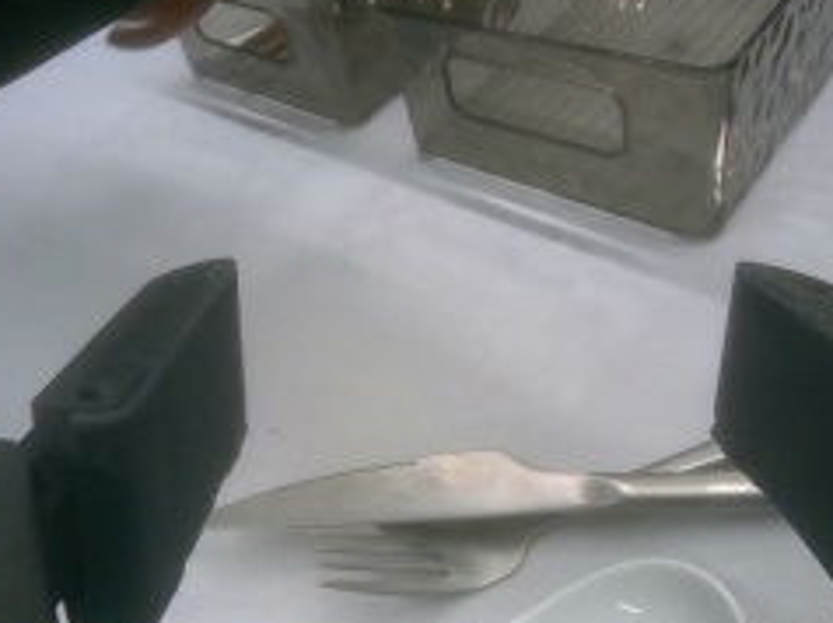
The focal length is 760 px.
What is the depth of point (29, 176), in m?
0.432
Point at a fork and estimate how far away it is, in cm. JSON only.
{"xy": [432, 561], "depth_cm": 21.9}
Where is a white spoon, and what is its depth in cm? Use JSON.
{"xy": [645, 617], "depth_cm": 18.8}
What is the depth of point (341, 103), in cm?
39.2
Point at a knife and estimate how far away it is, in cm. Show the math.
Pixel: (446, 488)
Edge pixels: (482, 452), (484, 515)
Span in the image = √((484 − 482)² + (515 − 452)²) = 63 px
Physical span ≈ 1.8 cm
Depth = focal length × physical span / span in the image = 760 × 1.8 / 63 = 21.7 cm
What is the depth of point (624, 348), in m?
0.264
